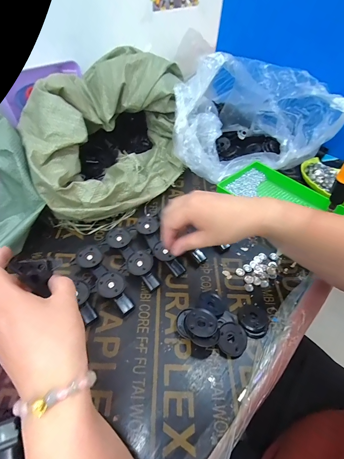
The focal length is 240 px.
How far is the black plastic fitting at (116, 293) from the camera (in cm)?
36.7
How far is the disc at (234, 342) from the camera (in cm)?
33.8
